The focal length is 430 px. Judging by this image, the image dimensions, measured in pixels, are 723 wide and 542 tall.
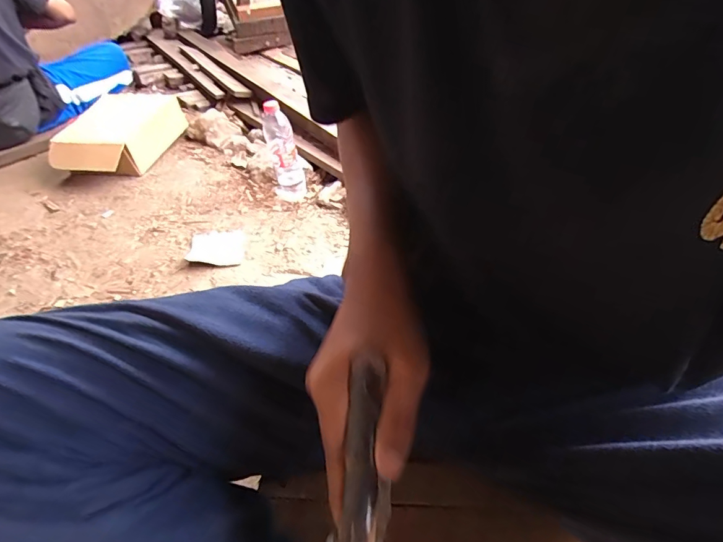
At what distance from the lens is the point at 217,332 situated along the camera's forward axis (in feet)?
1.026

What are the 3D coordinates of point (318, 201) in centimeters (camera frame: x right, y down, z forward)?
(-10.3, -16.3, 100.1)

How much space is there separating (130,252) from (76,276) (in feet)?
0.374

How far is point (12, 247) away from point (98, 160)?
286mm

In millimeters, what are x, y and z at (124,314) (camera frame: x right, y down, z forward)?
(-175, 32, 313)

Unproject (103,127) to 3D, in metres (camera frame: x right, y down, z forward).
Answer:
(-0.920, -0.510, 1.504)

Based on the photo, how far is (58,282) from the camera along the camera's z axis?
87.9 centimetres

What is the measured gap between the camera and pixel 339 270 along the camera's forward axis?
0.847m

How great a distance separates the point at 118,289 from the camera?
84.4 cm

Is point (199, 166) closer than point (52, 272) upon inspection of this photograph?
No

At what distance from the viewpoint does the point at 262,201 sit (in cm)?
105.3

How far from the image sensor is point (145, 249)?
3.093ft

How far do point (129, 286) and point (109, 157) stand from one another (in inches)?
17.16

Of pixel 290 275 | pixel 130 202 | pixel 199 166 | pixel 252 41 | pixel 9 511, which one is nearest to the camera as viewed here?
pixel 9 511

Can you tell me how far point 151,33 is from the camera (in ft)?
6.602

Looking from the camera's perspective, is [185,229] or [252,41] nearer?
[185,229]

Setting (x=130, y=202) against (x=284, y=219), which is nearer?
(x=284, y=219)

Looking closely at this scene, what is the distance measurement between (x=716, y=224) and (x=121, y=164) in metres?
1.234

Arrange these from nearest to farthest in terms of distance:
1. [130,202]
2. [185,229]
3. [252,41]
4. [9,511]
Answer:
[9,511]
[185,229]
[130,202]
[252,41]

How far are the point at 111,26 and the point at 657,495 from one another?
2444 mm

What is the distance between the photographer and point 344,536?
0.744 feet

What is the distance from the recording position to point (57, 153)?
1113 mm

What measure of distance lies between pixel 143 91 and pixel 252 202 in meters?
1.061
